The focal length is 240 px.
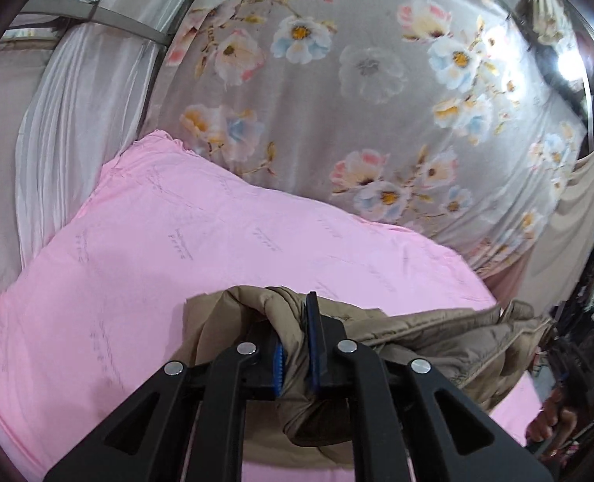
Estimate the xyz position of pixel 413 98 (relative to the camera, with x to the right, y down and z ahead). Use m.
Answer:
(0.363, -0.445, 0.589)

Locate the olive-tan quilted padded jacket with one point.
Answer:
[432,332]

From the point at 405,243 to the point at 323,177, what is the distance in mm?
427

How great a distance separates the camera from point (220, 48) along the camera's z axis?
1.661 feet

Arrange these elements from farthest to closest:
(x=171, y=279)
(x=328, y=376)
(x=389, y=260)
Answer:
(x=389, y=260) > (x=171, y=279) > (x=328, y=376)

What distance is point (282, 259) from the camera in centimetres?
54.4

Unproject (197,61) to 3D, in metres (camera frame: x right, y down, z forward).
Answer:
(-0.295, -0.536, 0.522)

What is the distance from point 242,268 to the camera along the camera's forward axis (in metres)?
0.46

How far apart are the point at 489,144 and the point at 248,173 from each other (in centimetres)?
92.4

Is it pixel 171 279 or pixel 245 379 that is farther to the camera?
pixel 171 279

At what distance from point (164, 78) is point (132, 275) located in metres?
0.57

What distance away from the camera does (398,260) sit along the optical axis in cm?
77.9

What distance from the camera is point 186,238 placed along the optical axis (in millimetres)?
463

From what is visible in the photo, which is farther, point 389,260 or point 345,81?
point 389,260

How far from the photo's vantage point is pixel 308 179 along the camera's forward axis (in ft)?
2.60

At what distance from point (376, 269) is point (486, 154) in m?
0.66

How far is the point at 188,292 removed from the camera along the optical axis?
36.7cm

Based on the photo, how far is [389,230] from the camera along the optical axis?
91.0 centimetres
